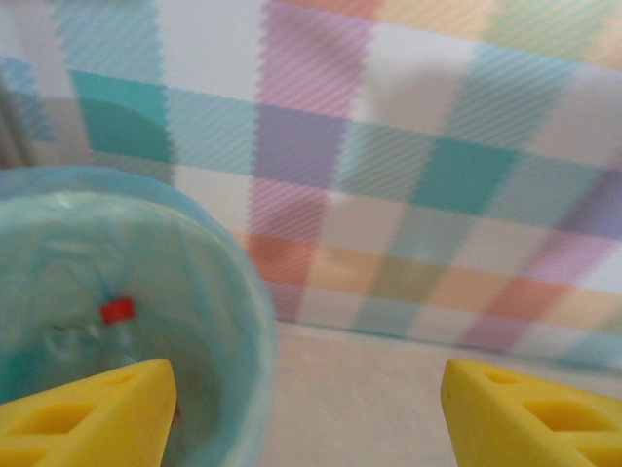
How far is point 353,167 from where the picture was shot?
15.88 inches

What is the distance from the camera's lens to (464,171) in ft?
1.306

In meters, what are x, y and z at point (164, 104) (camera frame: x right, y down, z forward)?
(-0.142, -0.124, 0.366)

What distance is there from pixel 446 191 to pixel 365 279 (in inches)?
6.73

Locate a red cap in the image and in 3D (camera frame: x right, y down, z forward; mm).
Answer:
[117, 309], at (-185, 73, 360)

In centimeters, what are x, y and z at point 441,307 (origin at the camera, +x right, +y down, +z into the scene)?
(19.0, 10.9, 56.1)

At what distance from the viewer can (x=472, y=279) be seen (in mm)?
514

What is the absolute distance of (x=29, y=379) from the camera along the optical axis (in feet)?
1.179

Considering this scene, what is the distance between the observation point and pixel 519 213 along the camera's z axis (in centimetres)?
43.2

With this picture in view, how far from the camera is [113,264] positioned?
0.335m

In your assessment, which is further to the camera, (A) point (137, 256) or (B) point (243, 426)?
(A) point (137, 256)

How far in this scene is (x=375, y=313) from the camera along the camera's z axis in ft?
1.905

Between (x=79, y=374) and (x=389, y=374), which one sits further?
(x=389, y=374)

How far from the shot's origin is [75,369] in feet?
1.218

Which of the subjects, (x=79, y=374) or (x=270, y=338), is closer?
(x=270, y=338)

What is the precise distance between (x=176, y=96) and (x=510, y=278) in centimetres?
45.9

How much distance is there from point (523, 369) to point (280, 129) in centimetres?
54.1

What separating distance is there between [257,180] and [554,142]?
11.80 inches
